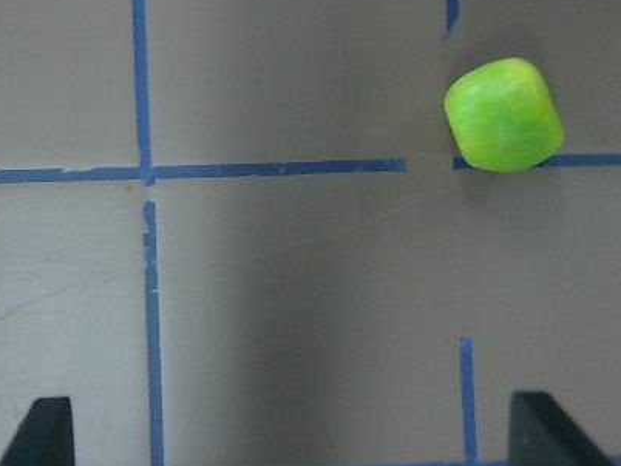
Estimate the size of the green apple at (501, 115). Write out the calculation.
Real span ≈ 8.0 cm
Opposite edges: (483, 65), (522, 169)
Span in pixels = sqrt((522 - 483)^2 + (169 - 65)^2) = 111 px
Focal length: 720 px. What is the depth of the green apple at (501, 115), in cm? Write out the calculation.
Depth = focal length * real span / span in pixels = 720 * 8.0 / 111 = 51.9 cm
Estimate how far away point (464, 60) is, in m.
0.56
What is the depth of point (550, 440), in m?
0.12
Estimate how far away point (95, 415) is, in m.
0.54
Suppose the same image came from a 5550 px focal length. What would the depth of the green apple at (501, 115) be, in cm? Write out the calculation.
Depth = focal length * real span / span in pixels = 5550 * 8.0 / 111 = 400.0 cm
